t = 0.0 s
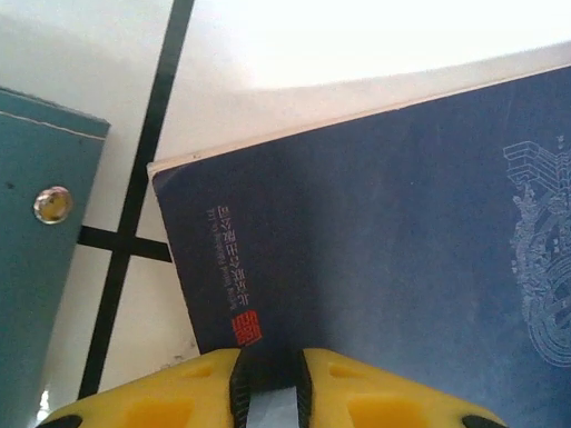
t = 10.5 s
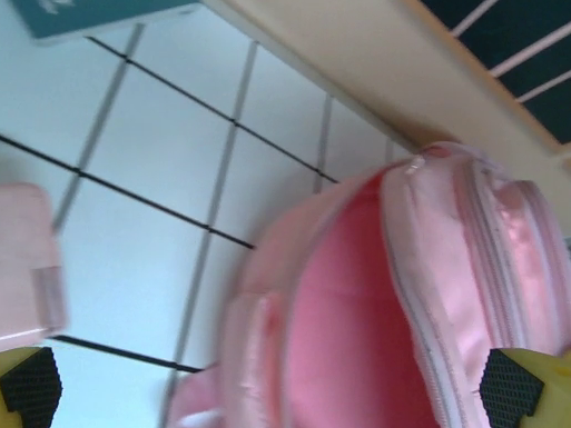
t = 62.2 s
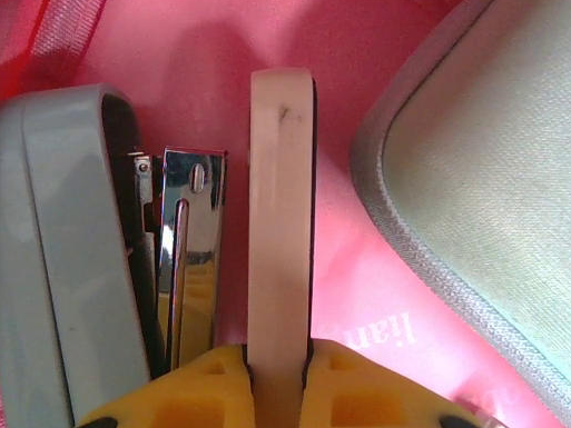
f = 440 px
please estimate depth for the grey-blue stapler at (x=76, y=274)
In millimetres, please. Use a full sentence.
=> The picture puts the grey-blue stapler at (x=76, y=274) at a depth of 87 millimeters.
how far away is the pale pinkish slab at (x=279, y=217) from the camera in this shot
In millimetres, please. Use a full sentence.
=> Looking through the camera, the pale pinkish slab at (x=279, y=217) is about 80 millimeters away.
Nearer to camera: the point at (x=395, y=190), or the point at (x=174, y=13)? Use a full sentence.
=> Checking the point at (x=395, y=190) against the point at (x=174, y=13), the one with less depth is the point at (x=395, y=190).
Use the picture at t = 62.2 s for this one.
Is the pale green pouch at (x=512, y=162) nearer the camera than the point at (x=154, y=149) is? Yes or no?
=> yes
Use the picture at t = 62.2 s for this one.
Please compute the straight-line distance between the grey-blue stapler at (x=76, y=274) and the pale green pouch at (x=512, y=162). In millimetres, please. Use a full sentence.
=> The segment joining the grey-blue stapler at (x=76, y=274) and the pale green pouch at (x=512, y=162) has a length of 86 millimeters.
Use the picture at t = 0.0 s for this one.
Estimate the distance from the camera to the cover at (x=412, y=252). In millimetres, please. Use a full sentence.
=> The range from the camera to the cover at (x=412, y=252) is 101 millimeters.
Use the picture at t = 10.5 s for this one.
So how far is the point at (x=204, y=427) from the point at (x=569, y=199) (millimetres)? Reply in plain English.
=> Straight-line distance, the point at (x=204, y=427) to the point at (x=569, y=199): 618 millimeters.
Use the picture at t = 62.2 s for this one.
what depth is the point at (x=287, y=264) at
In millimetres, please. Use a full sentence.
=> The range from the camera to the point at (x=287, y=264) is 80 millimeters.
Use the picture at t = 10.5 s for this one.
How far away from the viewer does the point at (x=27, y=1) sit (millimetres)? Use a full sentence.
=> The estimated depth of the point at (x=27, y=1) from the camera is 269 millimeters.
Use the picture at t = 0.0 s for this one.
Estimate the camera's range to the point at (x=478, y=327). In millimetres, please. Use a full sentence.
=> In camera coordinates, the point at (x=478, y=327) has a depth of 110 millimeters.
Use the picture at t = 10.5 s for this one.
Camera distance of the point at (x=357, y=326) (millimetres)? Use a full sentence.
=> Measured from the camera, the point at (x=357, y=326) is 320 millimeters away.
